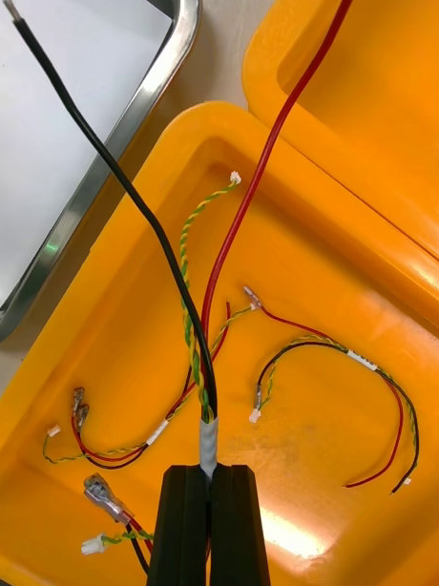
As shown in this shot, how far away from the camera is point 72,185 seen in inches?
9.23

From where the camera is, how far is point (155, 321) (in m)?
0.258

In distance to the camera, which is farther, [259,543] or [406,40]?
[406,40]

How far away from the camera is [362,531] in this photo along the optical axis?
30.0 cm

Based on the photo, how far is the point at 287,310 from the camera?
0.832ft

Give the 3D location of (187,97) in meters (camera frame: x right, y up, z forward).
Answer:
(-0.019, 0.118, 0.227)

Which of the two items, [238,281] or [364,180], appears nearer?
[364,180]

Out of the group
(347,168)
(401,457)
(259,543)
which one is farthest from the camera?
(401,457)

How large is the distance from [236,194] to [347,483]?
23.1 cm

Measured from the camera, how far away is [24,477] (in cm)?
27.9

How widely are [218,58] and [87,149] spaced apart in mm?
95

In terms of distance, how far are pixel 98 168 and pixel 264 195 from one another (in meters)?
0.098

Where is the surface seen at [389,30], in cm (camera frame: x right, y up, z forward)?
(9.7, 14.9, 21.4)

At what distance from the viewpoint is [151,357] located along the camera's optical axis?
0.869ft

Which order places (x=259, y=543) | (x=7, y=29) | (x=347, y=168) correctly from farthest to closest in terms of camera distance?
1. (x=7, y=29)
2. (x=347, y=168)
3. (x=259, y=543)

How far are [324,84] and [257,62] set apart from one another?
80 millimetres

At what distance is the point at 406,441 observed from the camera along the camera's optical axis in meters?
0.278

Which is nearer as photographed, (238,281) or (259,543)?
(259,543)

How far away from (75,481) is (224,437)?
12.5cm

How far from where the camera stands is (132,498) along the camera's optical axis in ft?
0.967

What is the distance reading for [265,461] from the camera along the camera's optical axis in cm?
28.4

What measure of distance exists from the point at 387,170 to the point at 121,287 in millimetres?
184

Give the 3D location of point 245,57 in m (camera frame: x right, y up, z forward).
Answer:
(0.011, 0.100, 0.160)
